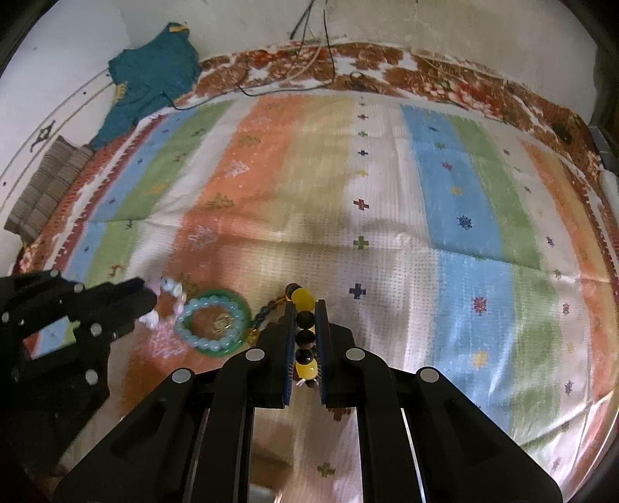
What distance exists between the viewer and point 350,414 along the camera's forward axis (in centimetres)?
16.4

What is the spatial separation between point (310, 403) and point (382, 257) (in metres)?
0.16

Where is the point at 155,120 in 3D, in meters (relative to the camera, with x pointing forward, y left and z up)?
(0.504, 0.445, 0.383)

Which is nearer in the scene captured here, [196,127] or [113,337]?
[113,337]

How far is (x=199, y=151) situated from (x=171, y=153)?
7.6 centimetres

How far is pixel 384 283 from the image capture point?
0.23 meters

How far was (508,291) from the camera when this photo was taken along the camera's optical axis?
20.6cm

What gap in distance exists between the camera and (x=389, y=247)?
24.5 cm

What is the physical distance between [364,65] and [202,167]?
1.805ft

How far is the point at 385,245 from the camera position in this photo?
0.25m

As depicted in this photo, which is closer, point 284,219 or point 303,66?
point 284,219

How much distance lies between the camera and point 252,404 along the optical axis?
0.06m

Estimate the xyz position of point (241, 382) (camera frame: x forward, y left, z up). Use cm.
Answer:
(6.4, 2.1, -4.0)

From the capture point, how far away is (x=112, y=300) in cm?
10.3

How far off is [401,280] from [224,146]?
0.36 m

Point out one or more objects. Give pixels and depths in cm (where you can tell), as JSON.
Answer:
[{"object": "striped rug", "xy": [445, 217], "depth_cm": 26.6}, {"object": "black-and-yellow bead bracelet", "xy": [304, 328]}, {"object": "teal garment", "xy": [155, 80], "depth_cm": 53.0}, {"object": "green bangle", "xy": [210, 324]}]

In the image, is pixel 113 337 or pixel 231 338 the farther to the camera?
pixel 231 338

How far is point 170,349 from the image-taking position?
20.7 cm
